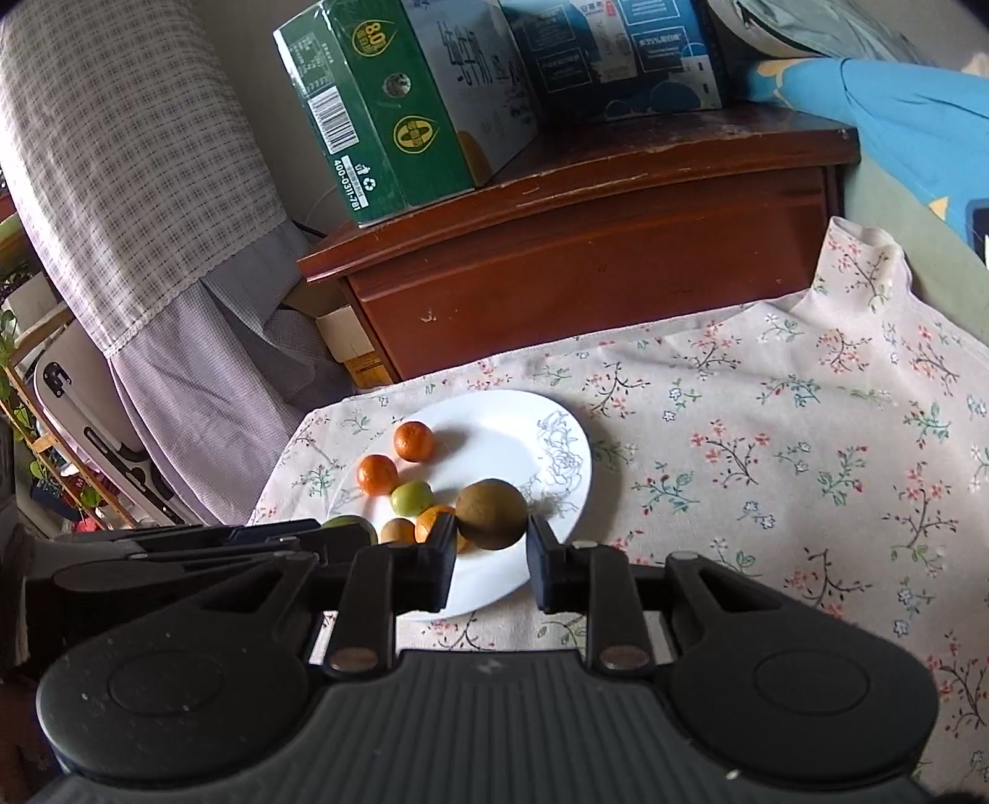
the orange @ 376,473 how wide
approx. 3.3 cm
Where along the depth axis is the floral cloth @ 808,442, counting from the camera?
approx. 25.2 cm
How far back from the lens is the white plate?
approx. 35.6 cm
